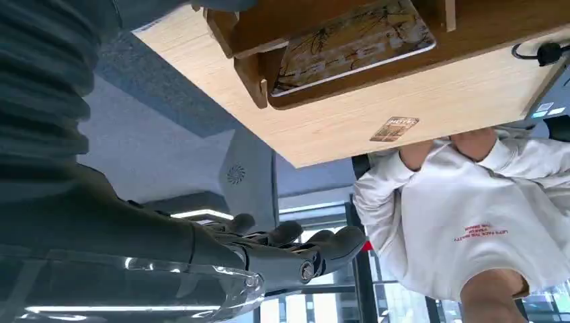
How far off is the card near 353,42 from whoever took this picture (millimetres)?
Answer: 110 millimetres
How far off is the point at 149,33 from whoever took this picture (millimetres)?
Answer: 280 millimetres
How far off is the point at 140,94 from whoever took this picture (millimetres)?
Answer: 1571 millimetres
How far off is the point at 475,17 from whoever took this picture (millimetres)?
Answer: 132 millimetres
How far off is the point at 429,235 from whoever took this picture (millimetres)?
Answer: 865 millimetres
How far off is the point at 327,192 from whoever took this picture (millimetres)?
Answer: 3501 millimetres
